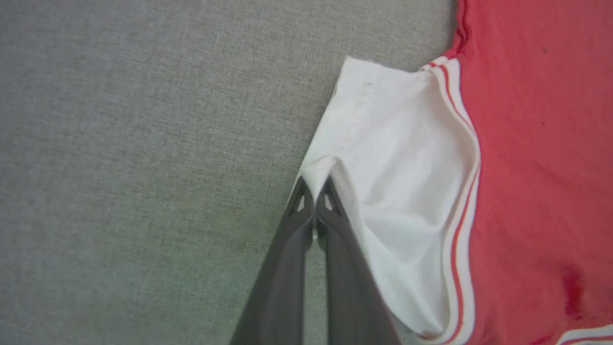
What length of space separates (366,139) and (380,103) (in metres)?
0.02

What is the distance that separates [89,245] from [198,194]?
50mm

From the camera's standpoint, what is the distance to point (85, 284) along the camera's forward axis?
96mm

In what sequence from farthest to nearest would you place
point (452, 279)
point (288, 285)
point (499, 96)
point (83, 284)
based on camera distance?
point (499, 96)
point (452, 279)
point (83, 284)
point (288, 285)

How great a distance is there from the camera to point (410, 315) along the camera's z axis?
11.3cm

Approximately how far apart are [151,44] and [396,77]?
0.417ft

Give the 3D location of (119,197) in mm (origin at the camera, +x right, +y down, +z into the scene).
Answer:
(-83, 15, 101)

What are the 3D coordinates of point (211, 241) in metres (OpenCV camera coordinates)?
(-0.044, 0.036, 0.107)

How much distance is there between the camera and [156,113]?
0.11 metres

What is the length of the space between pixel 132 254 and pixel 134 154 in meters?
0.04

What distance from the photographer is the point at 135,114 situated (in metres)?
0.11

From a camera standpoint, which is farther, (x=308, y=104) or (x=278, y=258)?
(x=308, y=104)

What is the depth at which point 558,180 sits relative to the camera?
0.14 meters

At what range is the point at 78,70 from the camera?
0.342 ft

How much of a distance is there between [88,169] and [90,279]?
4.8 cm

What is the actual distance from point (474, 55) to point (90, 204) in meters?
0.22

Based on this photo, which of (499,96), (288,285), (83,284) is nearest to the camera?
(288,285)

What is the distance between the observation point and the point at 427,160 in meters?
0.12

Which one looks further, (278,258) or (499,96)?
(499,96)

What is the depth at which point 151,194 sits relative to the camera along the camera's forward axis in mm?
103

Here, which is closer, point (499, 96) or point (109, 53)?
point (109, 53)

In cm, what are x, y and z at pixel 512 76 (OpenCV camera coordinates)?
(13.8, -5.8, 15.1)

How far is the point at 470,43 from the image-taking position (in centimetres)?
14.3
